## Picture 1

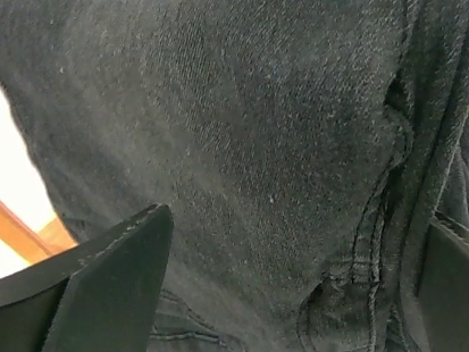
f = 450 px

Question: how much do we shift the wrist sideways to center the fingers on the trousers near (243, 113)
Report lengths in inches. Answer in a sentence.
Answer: The lateral move that lines the hand up with the trousers near (243, 113) is 0.4 in left.

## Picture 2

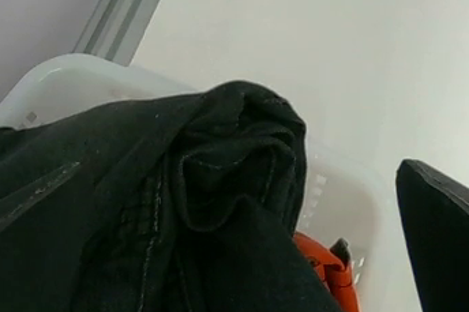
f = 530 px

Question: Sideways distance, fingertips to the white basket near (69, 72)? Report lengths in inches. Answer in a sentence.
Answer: The sideways correction needed to align the end effector with the white basket near (69, 72) is 4.7 in left.

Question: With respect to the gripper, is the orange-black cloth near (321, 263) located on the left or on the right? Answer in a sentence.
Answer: Relative to the gripper, the orange-black cloth near (321, 263) is on the right.

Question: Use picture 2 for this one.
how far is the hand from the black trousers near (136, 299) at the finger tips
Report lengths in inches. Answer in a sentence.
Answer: The separation between the fingertips and the black trousers near (136, 299) measures 3.9 in.

